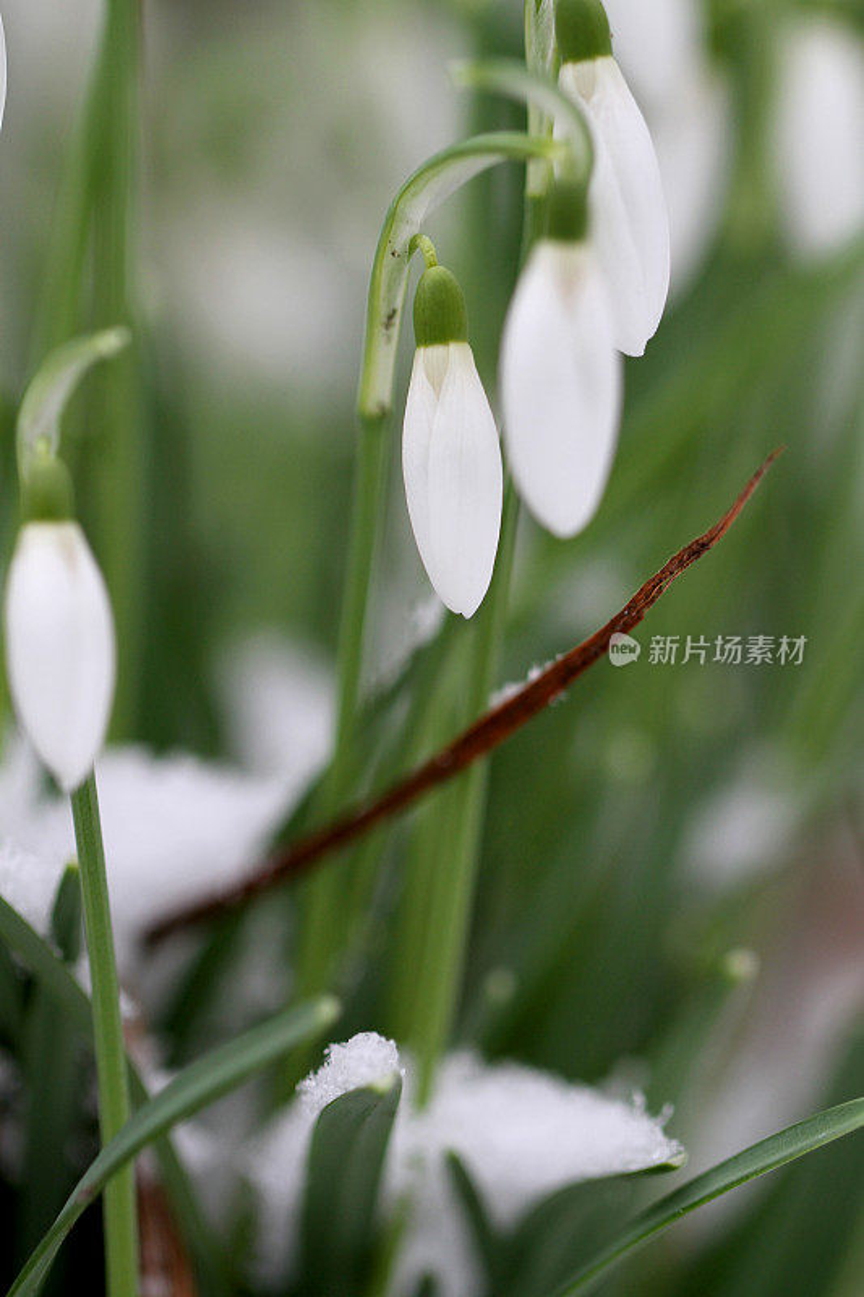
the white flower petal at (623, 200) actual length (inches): 0.8
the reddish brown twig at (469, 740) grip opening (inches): 0.1
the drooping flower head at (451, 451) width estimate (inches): 0.3
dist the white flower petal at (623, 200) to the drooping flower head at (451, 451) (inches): 0.9
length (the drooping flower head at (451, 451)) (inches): 1.0
